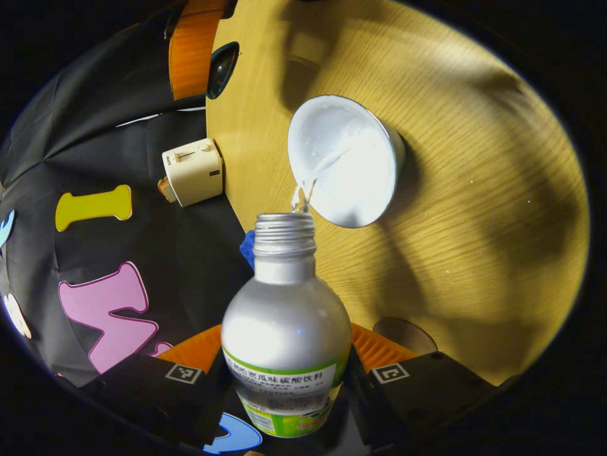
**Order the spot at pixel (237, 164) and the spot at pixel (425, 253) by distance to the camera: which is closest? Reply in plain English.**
The spot at pixel (425, 253), it seems.

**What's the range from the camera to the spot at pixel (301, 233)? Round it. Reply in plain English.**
Maybe 9 cm.

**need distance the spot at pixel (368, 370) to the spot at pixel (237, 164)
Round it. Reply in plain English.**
roughly 44 cm

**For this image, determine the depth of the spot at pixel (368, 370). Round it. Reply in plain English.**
7 cm from the camera.

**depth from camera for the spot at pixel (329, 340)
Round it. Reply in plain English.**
Approximately 7 cm.

